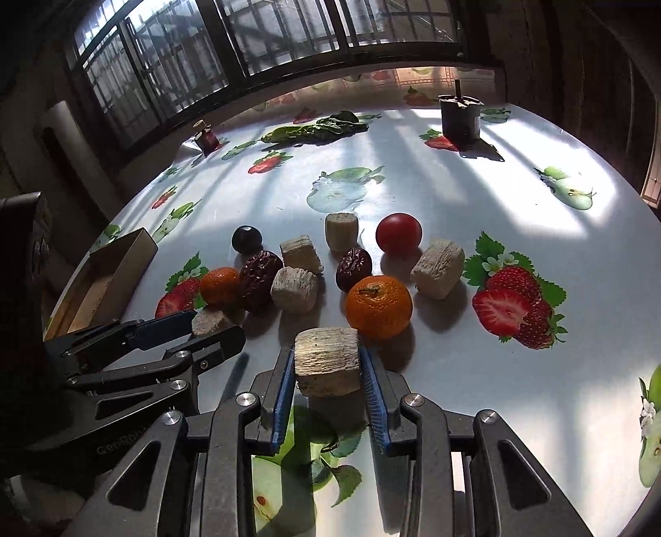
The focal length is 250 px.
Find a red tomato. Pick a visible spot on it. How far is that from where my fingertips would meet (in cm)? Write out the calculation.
Where the fingertips would meet: at (328, 355), depth: about 12.9 cm
Red tomato: at (399, 233), depth: about 15.3 cm
Ahead = object depth - fingertip depth = 15.3 - 12.9 = 2.4 cm
Right of the fingertips: about 4.5 cm
Down from the fingertips: about -6.9 cm
Distance = sqrt(ahead^2 + right^2 + down^2) = sqrt(2.4^2 + 4.5^2 + (-6.9)^2) = 8.6 cm
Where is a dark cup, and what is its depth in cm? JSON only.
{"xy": [459, 117], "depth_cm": 24.4}
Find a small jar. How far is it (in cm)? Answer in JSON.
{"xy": [206, 138], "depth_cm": 54.9}
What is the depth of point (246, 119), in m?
0.574
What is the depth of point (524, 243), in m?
0.145
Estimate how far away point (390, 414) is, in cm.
7.0
